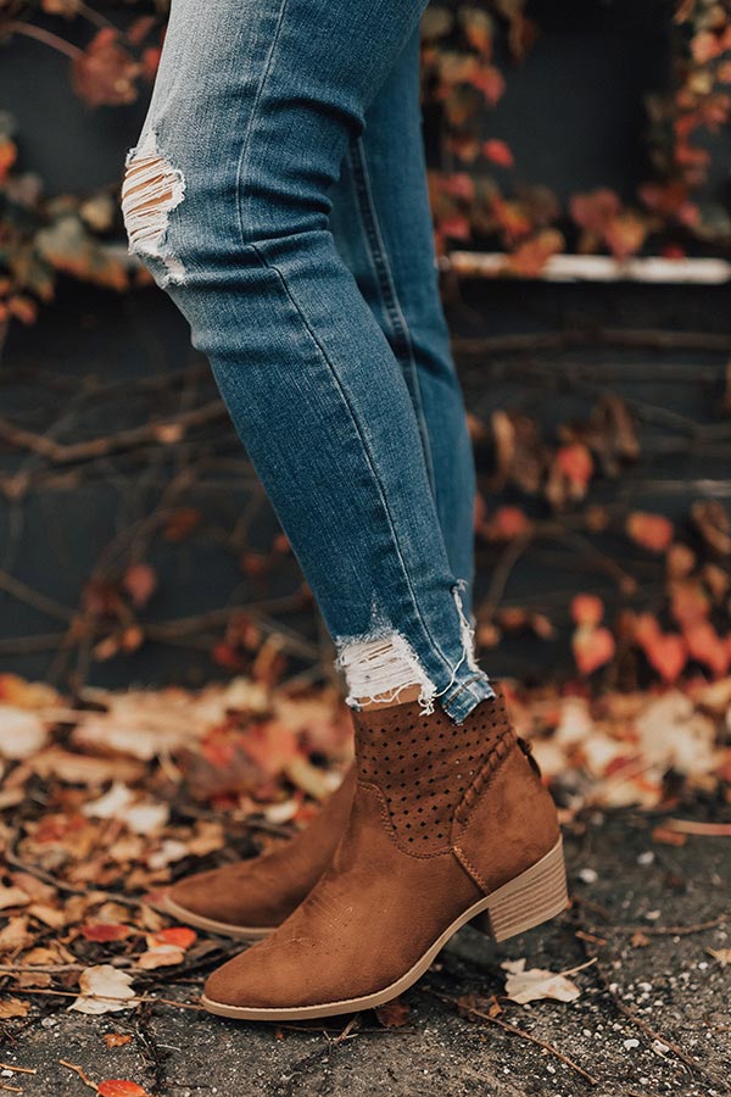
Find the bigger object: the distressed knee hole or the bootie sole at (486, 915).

the bootie sole

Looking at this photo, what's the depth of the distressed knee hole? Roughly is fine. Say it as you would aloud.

one hundred five centimetres

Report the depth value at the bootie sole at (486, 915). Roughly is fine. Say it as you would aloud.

one hundred thirteen centimetres

